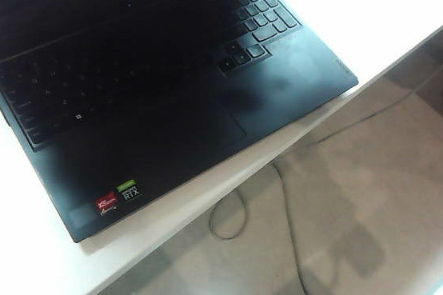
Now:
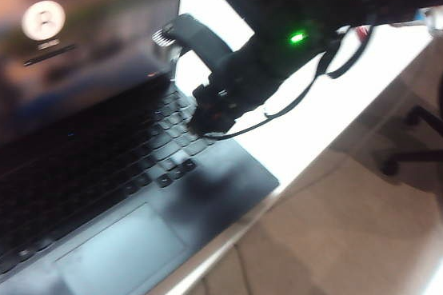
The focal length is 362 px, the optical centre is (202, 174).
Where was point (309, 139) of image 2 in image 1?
[397, 39]
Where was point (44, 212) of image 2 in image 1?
[100, 80]
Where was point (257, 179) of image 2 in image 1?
[333, 74]
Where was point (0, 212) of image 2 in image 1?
[56, 75]
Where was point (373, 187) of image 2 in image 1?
[440, 131]
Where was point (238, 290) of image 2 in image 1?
[278, 218]
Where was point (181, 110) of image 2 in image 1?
out of view
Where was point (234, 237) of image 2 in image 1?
[297, 134]
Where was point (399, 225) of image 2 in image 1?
out of view
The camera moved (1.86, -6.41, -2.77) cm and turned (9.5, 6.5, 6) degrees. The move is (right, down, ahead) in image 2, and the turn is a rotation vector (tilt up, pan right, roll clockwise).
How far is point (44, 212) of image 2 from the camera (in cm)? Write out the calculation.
In image 1: (100, 80)
Lens distortion: small
Corrected for the turn = (100, 80) rotated by (-9.5, -6.5, -6) degrees = (51, 153)
Parallax in y = 153 - 212 = -59 px
Pixels from centre = 153 - 174 = -21 px
Depth = (focal length * move down - pixels from centre * move ahead) / parallax = (362 * (-6.41) - (-21) * (-2.77)) / (-59) = (-2320.42 - 58.17) / (-59) = -2378.59 / (-59) = 40.3 cm
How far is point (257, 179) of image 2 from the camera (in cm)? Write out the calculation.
In image 1: (333, 74)
Lens distortion: small
Corrected for the turn = (333, 74) rotated by (-9.5, -6.5, -6) degrees = (277, 128)
Parallax in y = 128 - 179 = -51 px
Pixels from centre = 128 - 174 = -46 px
Depth = (focal length * move down - pixels from centre * move ahead) / parallax = (362 * (-6.41) - (-46) * (-2.77)) / (-51) = (-2320.42 - 127.42) / (-51) = -2447.84 / (-51) = 48.0 cm
